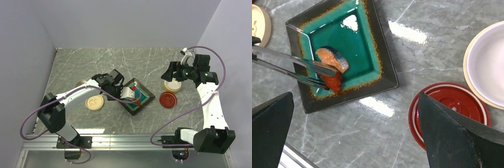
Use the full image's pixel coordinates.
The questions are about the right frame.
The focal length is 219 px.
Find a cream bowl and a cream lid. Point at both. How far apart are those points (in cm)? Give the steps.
Cream bowl: at (502, 63), depth ~ 30.1 cm
Cream lid: at (253, 23), depth ~ 54.4 cm
Gap in the image plane ~ 48.1 cm
Depth gap = 54.4 - 30.1 = 24.3 cm
Total distance = sqrt(gap in the image plane**2 + depth gap**2) = sqrt(48.1**2 + 24.3**2) = 53.9 cm
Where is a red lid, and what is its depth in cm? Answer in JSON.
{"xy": [464, 101], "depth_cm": 33.0}
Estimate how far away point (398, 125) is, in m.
0.382
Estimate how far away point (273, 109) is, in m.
0.117
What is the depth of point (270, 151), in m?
0.113
